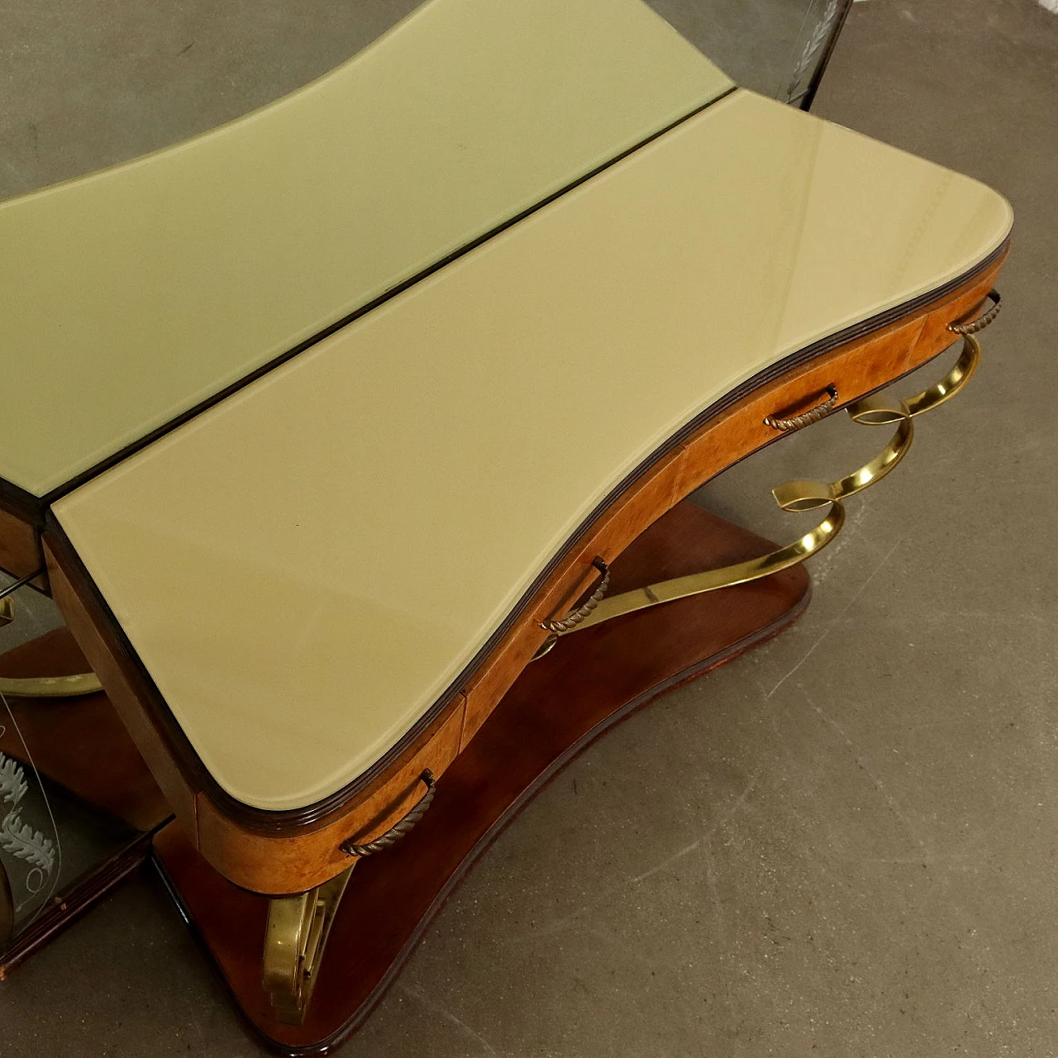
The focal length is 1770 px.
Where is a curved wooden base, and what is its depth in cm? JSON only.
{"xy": [493, 778], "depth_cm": 251.3}
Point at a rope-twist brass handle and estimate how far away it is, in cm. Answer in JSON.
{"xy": [397, 826], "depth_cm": 189.1}
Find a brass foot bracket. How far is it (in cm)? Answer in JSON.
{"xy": [297, 945], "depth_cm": 199.2}
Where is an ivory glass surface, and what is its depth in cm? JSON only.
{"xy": [484, 431], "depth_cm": 205.9}
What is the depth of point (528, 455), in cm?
204.4
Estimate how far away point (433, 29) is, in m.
2.51
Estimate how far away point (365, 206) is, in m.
2.28
